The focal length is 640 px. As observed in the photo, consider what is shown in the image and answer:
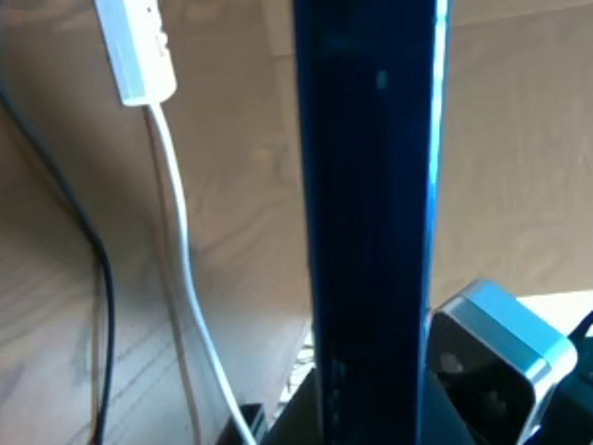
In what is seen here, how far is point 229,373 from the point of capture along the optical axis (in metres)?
0.661

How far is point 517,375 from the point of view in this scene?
181 mm

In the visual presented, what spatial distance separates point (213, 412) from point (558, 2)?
24.65 inches

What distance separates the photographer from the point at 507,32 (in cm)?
79.4

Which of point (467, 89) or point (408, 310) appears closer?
point (408, 310)

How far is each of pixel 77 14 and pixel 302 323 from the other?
0.565 metres

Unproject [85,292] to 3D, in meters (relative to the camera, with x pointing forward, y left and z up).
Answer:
(0.450, 0.138, -0.045)

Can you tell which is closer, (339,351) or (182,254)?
(339,351)

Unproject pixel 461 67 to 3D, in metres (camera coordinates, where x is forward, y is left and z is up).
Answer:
(0.827, -0.222, 0.207)

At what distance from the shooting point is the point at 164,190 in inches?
22.43

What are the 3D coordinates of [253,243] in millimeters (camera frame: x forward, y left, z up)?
(765, 48, -23)

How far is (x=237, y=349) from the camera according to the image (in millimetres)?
684

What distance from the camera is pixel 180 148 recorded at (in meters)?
0.605

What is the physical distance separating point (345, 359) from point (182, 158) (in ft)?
1.839

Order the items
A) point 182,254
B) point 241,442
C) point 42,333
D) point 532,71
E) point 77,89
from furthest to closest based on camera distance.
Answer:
1. point 532,71
2. point 241,442
3. point 182,254
4. point 77,89
5. point 42,333

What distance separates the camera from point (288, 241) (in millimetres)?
907

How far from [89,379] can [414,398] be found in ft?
1.369

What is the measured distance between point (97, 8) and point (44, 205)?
6.53 inches

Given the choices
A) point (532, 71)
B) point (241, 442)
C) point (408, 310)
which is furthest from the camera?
point (532, 71)

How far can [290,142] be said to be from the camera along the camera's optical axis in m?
0.973

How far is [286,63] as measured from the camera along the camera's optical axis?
0.921m

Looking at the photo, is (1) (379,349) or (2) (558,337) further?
(2) (558,337)

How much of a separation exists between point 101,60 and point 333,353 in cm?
47.5
